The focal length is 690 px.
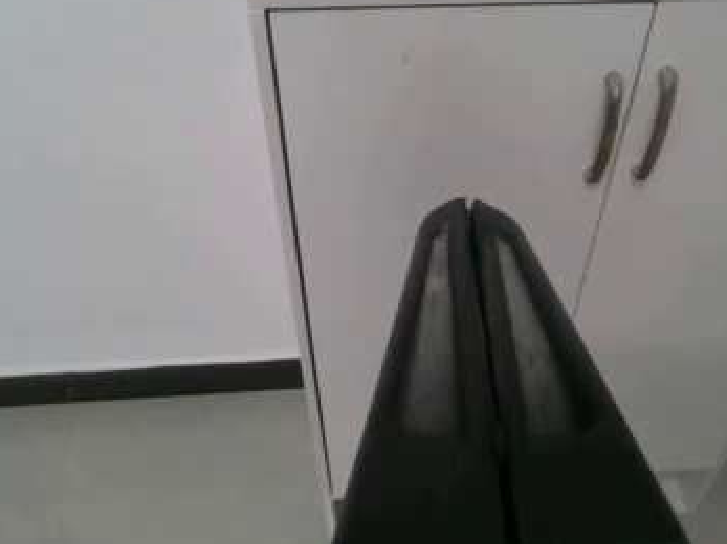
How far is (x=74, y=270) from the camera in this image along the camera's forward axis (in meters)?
1.05

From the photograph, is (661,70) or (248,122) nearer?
(661,70)

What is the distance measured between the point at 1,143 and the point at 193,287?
1.095 feet

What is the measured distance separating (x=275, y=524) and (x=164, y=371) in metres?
0.32

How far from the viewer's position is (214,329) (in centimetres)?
115.9

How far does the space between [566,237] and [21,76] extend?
0.66 m

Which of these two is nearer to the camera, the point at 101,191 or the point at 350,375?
the point at 350,375

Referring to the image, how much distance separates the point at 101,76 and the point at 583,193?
0.58 meters

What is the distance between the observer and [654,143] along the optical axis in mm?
548

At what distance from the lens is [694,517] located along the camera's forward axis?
1089 mm

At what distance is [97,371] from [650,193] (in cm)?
96.7

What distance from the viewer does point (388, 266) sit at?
24.98 inches

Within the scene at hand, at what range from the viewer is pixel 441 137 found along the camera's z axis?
538 millimetres

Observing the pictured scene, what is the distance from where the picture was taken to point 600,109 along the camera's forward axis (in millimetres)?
532

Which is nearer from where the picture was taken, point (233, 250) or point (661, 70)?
point (661, 70)

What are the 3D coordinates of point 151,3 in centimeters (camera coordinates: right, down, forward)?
(-23.4, -30.0, 76.9)

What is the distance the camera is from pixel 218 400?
124.5cm

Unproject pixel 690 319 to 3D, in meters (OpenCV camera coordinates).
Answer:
(0.361, 0.052, 0.731)

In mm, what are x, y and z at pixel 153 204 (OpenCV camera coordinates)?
(-288, -94, 965)

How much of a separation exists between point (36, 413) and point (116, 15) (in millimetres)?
766

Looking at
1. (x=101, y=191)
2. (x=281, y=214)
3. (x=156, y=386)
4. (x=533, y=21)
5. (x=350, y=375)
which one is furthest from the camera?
(x=156, y=386)

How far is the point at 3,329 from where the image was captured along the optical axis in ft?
3.71

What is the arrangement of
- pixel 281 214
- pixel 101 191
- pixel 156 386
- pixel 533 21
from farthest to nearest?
pixel 156 386 > pixel 101 191 > pixel 281 214 > pixel 533 21
